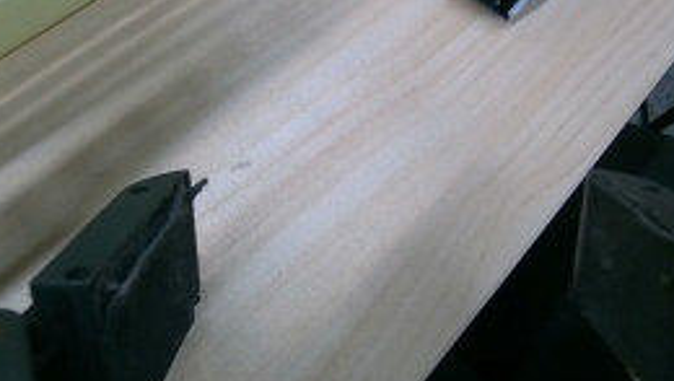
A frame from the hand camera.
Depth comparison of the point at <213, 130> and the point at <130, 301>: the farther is the point at <213, 130>.
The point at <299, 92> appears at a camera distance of fourteen centimetres.
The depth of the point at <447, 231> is thirteen centimetres.
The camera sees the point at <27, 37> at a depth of thirteen centimetres.
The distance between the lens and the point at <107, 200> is twelve centimetres.
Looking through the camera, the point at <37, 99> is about twelve centimetres away.
